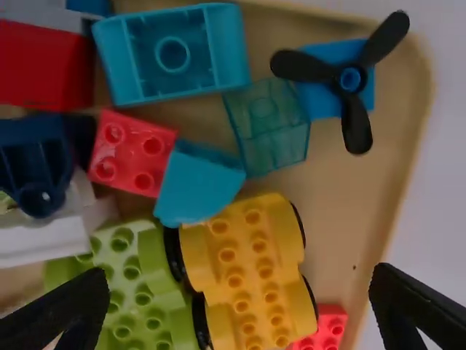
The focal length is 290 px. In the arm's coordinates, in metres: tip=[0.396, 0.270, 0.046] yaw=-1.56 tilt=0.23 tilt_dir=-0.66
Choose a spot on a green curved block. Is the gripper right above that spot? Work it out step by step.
Green curved block: at (149, 315)
Where the gripper would land: (226, 223)
Offset right in the image: about -0.042 m
Offset up in the image: about -0.050 m
Image right, in the arm's axes = (cos(yaw), sin(yaw)) = (cos(-1.56), sin(-1.56)) = (0.011, -1.000)
Image up, in the arm's axes = (-sin(yaw), cos(yaw)) = (1.000, 0.011)
Move = offset right * image right + offset up * image up = -0.042 * (0.011, -1.000) + (-0.050) * (1.000, 0.011) = (-0.050, 0.041) m
Target = tip + move = (0.396, 0.270) + (-0.050, 0.041) = (0.346, 0.311) m
Distance to move = sqrt((-0.050)^2 + 0.041^2) = 0.065 m
Lined up (within 0.02 m)? 0.065 >= 0.02, so no
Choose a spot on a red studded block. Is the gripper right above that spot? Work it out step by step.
Red studded block: at (133, 149)
Where the gripper would land: (226, 223)
Offset right in the image: about -0.041 m
Offset up in the image: about 0.037 m
Image right, in the arm's axes = (cos(yaw), sin(yaw)) = (cos(-1.56), sin(-1.56)) = (0.011, -1.000)
Image up, in the arm's axes = (-sin(yaw), cos(yaw)) = (1.000, 0.011)
Move = offset right * image right + offset up * image up = -0.041 * (0.011, -1.000) + 0.037 * (1.000, 0.011) = (0.037, 0.041) m
Target = tip + move = (0.396, 0.270) + (0.037, 0.041) = (0.433, 0.311) m
Distance to move = sqrt(0.037^2 + 0.041^2) = 0.055 m
Lined up (within 0.02 m)? 0.055 >= 0.02, so no
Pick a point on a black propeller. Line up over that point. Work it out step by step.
Black propeller: at (292, 65)
Where the gripper would land: (226, 223)
Offset right in the image: about 0.029 m
Offset up in the image: about 0.073 m
Image right, in the arm's axes = (cos(yaw), sin(yaw)) = (cos(-1.56), sin(-1.56)) = (0.011, -1.000)
Image up, in the arm's axes = (-sin(yaw), cos(yaw)) = (1.000, 0.011)
Move = offset right * image right + offset up * image up = 0.029 * (0.011, -1.000) + 0.073 * (1.000, 0.011) = (0.073, -0.028) m
Target = tip + move = (0.396, 0.270) + (0.073, -0.028) = (0.469, 0.242) m
Distance to move = sqrt(0.073^2 + (-0.028)^2) = 0.078 m
Lined up before moving (within 0.02 m)? 0.078 >= 0.02, so no
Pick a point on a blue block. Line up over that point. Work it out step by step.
Blue block: at (161, 55)
Where the gripper would land: (226, 223)
Offset right in the image: about -0.026 m
Offset up in the image: about 0.076 m
Image right, in the arm's axes = (cos(yaw), sin(yaw)) = (cos(-1.56), sin(-1.56)) = (0.011, -1.000)
Image up, in the arm's axes = (-sin(yaw), cos(yaw)) = (1.000, 0.011)
Move = offset right * image right + offset up * image up = -0.026 * (0.011, -1.000) + 0.076 * (1.000, 0.011) = (0.076, 0.027) m
Target = tip + move = (0.396, 0.270) + (0.076, 0.027) = (0.472, 0.297) m
Distance to move = sqrt(0.076^2 + 0.027^2) = 0.081 m
Lined up before moving (within 0.02 m)? 0.081 >= 0.02, so no
